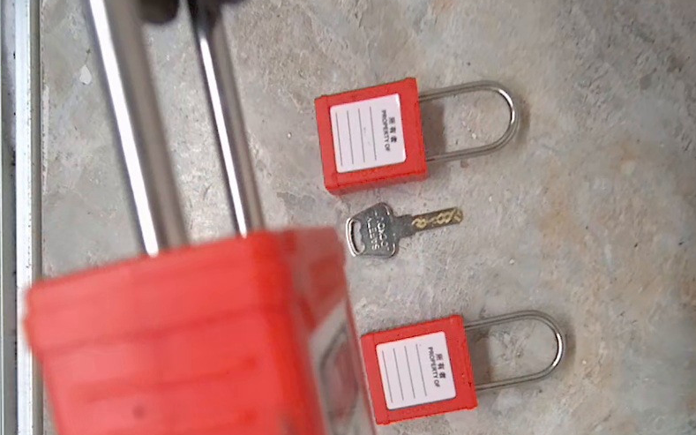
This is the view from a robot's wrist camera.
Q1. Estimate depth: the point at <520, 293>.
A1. It's about 27.1 cm away.

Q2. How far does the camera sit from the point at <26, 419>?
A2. Maybe 29.8 cm.

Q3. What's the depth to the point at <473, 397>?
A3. About 24.9 cm.

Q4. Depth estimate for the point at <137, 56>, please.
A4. 5.2 cm, roughly.

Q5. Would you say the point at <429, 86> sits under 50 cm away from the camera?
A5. yes

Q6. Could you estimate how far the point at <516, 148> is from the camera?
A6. Approximately 27.8 cm.

